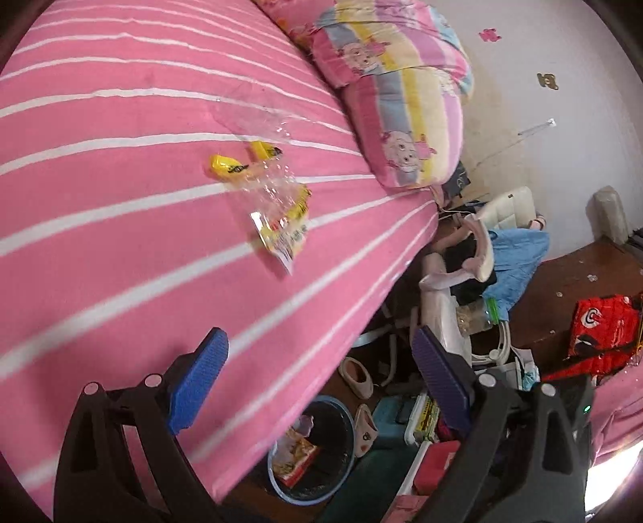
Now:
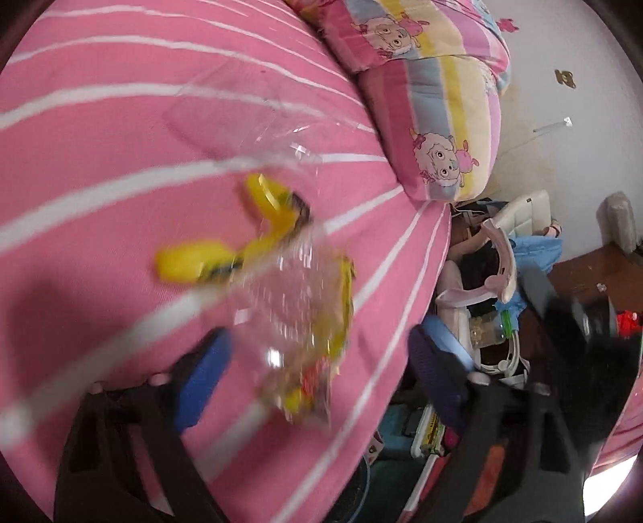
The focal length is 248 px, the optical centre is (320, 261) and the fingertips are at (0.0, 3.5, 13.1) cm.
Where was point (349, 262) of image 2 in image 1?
[306, 188]
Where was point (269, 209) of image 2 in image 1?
[261, 155]
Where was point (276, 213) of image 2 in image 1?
[265, 156]
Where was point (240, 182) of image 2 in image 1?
[248, 145]
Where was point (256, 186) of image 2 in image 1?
[256, 144]
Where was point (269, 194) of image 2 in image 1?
[262, 148]
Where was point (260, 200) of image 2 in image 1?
[257, 151]
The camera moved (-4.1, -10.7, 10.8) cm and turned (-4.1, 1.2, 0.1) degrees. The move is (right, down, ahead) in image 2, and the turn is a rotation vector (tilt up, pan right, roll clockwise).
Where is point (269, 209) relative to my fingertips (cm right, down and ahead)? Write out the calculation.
Match in image 1: (261, 155)
Lens distortion: too large to triangulate
Depth ≈ 13.3 cm
Right of the camera = (x − centre x) × depth ÷ focal length = (269 − 320) × 13.3 ÷ 248 = -2.7 cm
Down from the camera = (y − centre y) × depth ÷ focal length = (209 − 261) × 13.3 ÷ 248 = -2.8 cm
Offset = (right, down, depth) − fingertips = (-2.7, -2.8, 13.3) − (0.0, 3.5, 13.1) = (-2.7, -6.3, 0.2) cm
Between the fingers? no
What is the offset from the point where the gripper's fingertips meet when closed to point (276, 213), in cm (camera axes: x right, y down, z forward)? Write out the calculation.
Match in image 1: (265, 156)
Lens distortion: too large to triangulate
Depth ≈ 13.1 cm
Right of the camera = (x − centre x) × depth ÷ focal length = (276 − 320) × 13.1 ÷ 248 = -2.3 cm
Down from the camera = (y − centre y) × depth ÷ focal length = (213 − 261) × 13.1 ÷ 248 = -2.5 cm
Offset = (right, down, depth) − fingertips = (-2.3, -2.5, 13.1) − (0.0, 3.5, 13.1) = (-2.3, -6.0, 0.0) cm
Between the fingers? no
